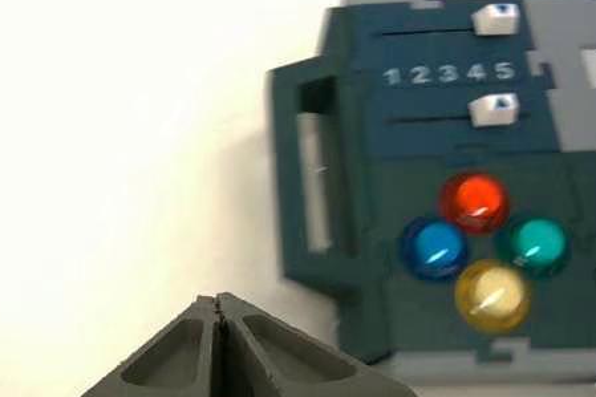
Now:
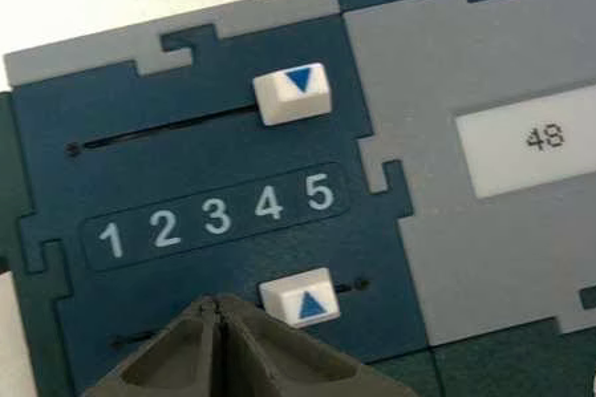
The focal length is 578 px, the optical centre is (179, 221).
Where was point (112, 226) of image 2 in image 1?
[393, 69]
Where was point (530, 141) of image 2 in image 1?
out of view
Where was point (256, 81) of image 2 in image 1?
[474, 15]
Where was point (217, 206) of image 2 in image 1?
[447, 69]
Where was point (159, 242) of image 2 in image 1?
[415, 80]
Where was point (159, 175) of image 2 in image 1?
[420, 52]
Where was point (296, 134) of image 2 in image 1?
[493, 43]
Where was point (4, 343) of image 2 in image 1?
[268, 188]
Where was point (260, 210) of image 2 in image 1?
[469, 74]
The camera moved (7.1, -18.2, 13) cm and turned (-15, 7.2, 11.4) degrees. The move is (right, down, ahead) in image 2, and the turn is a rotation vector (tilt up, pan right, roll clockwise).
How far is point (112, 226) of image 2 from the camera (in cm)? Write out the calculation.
In image 1: (393, 69)
Lens distortion: small
Without the rotation = (393, 69) rotated by (15, -7.2, -11.4) degrees = (282, -136)
Parallax in y = -136 - 226 = -362 px
Pixels from centre = -136 - 221 = -357 px
Depth = (focal length * move down - pixels from centre * move ahead) / parallax = (578 * (-18.2) - (-357) * 13) / (-362) = (-10519.6 - (-4641)) / (-362) = -5878.6 / (-362) = 16.2 cm
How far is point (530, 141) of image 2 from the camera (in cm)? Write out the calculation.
In image 1: out of view, so can't triangulate
Estimated depth: about 16.6 cm
